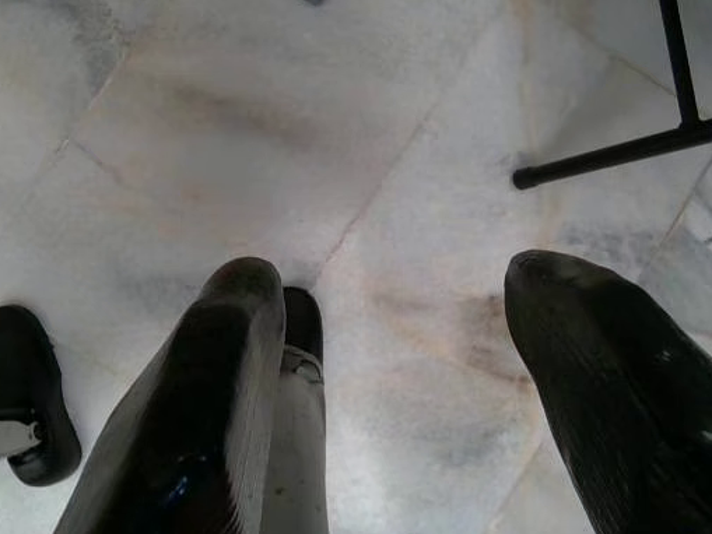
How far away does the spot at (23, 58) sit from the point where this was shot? 60.9 centimeters.
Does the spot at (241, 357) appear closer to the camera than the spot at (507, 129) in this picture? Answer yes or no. Yes.
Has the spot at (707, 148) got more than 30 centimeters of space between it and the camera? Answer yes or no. Yes.
